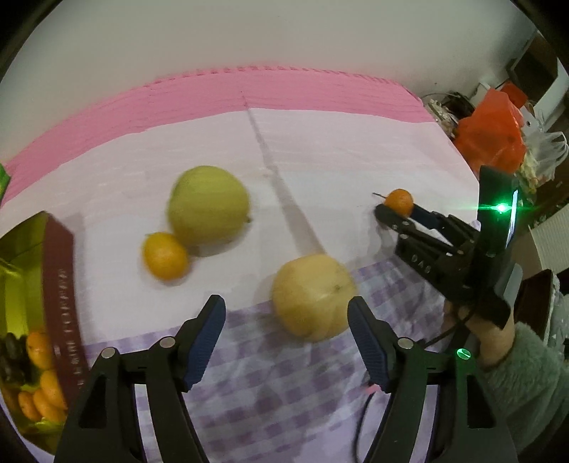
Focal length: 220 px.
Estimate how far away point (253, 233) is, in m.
0.196
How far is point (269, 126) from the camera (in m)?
0.255
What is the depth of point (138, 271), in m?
0.159
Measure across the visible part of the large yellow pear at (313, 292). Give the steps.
Physical size ≈ 6.2 cm
Opposite edges: (301, 337), (324, 254)
Size in pixels = √((324 − 301)² + (337 − 254)²) = 86 px
